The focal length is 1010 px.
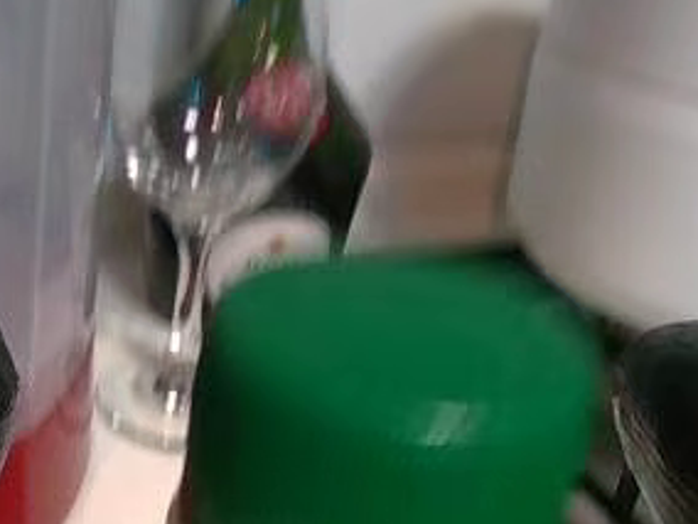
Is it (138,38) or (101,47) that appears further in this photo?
(138,38)

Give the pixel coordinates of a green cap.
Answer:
(394, 444)

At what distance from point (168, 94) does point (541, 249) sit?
0.166 metres

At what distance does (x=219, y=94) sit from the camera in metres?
0.367

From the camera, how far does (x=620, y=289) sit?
1.286ft

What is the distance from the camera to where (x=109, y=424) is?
14.46 inches

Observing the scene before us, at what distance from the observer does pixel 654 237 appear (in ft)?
1.239

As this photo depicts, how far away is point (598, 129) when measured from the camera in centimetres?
38.5

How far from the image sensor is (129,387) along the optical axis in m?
0.378

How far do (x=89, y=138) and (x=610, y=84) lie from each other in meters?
0.197

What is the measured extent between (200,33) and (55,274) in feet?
0.494

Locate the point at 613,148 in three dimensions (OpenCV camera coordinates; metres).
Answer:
(0.096, -0.042, 0.379)

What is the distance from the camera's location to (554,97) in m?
0.406

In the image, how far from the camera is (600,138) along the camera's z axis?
0.384m

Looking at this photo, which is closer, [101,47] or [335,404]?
[335,404]

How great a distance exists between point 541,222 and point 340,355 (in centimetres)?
35.0

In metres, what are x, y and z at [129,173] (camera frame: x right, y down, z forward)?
(-0.077, -0.031, 0.345)
